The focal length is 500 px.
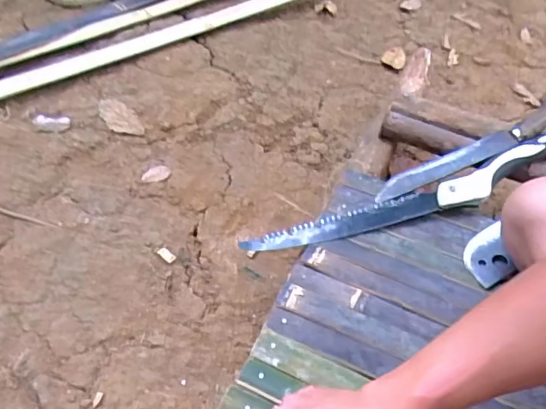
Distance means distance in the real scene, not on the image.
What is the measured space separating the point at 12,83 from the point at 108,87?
19.4 cm

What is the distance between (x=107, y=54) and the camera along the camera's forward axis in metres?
1.133

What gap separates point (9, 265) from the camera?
28.65 inches

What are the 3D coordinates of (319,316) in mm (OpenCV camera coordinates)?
(56, 135, 605)

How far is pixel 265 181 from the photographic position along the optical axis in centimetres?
90.7

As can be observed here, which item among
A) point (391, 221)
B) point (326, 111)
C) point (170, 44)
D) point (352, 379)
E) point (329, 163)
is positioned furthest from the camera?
point (170, 44)

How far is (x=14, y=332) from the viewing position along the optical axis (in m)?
0.655

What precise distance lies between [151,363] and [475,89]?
0.991 meters

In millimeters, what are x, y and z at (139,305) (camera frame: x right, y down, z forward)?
(-187, 142, 708)

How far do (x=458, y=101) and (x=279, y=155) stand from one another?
0.508 metres

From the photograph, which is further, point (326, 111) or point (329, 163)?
point (326, 111)

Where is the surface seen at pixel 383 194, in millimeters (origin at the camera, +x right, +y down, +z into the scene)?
(163, -15, 734)

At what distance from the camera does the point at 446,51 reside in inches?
51.30

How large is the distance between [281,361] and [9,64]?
91.2 centimetres

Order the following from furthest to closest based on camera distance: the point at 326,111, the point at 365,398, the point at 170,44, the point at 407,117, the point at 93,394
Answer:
the point at 170,44
the point at 326,111
the point at 407,117
the point at 93,394
the point at 365,398

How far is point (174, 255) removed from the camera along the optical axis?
2.537 feet

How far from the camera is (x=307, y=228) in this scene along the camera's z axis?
2.265 feet

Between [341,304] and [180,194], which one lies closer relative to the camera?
[341,304]

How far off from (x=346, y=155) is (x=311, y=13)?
638 mm

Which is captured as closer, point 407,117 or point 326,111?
point 407,117

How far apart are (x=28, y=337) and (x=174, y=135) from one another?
17.84 inches

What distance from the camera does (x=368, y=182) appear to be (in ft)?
2.488

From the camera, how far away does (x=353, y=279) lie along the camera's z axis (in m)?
0.640
